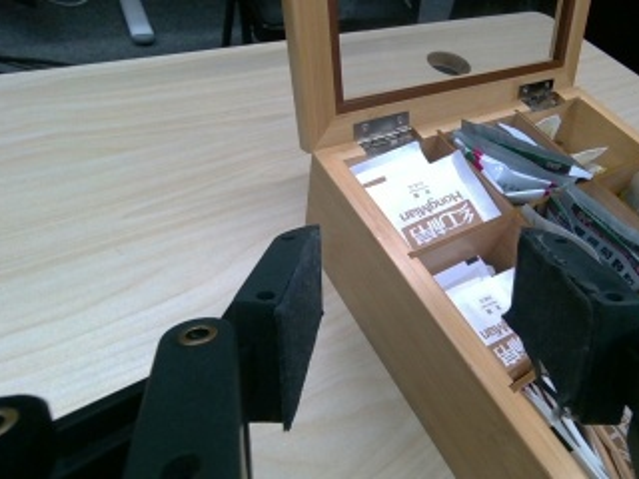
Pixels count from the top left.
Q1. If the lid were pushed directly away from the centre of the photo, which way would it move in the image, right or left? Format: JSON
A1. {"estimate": "right"}

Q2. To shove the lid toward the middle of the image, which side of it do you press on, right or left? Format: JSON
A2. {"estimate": "right"}

